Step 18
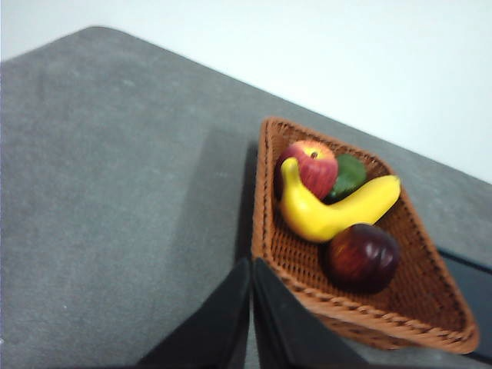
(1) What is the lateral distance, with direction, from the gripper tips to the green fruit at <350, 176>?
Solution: Right 0.116 m
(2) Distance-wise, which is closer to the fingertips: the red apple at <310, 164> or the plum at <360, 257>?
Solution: The plum
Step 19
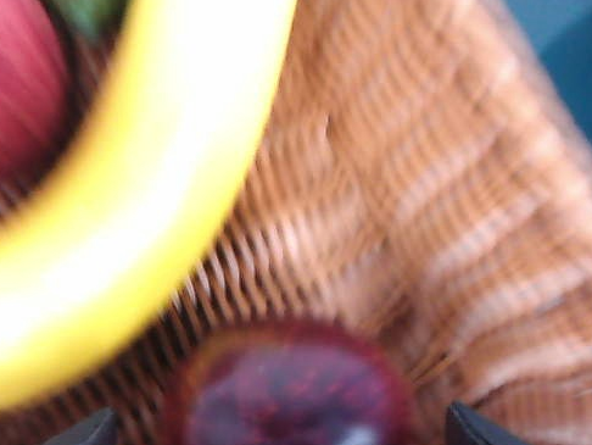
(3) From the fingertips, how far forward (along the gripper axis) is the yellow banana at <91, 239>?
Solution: 0.027 m
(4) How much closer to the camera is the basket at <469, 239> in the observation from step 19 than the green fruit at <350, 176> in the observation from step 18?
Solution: 0.260 m
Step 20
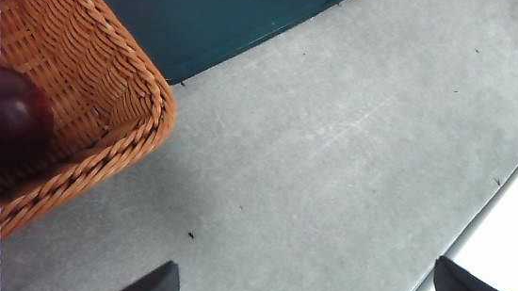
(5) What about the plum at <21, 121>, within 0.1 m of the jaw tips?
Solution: Nope
